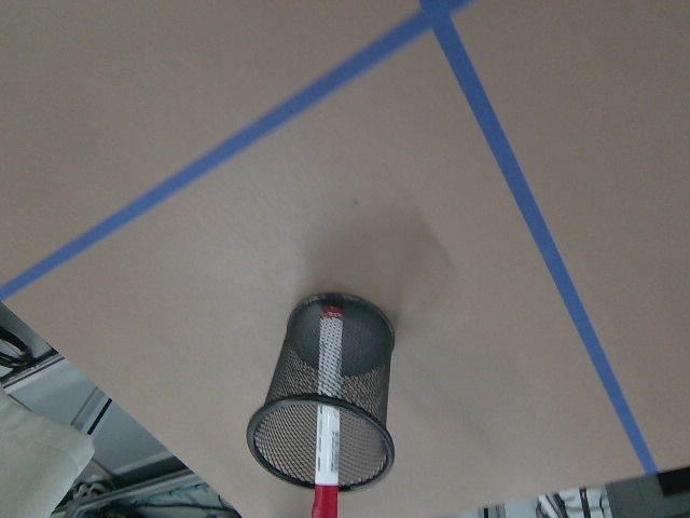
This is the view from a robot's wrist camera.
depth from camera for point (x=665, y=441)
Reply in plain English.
From the viewpoint of this photo, point (x=665, y=441) is 40.5 centimeters away.
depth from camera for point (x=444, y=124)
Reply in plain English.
From the viewpoint of this photo, point (x=444, y=124) is 29.7 centimeters away.
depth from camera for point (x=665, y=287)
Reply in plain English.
From the viewpoint of this photo, point (x=665, y=287) is 33.2 centimeters away.
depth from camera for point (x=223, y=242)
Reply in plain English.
From the viewpoint of this photo, point (x=223, y=242) is 36.6 centimeters away.
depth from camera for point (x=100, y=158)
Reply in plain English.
From the viewpoint of this photo, point (x=100, y=158) is 34.6 centimeters away.
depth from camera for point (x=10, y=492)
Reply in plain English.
From the viewpoint of this photo, point (x=10, y=492) is 84.9 centimeters away.
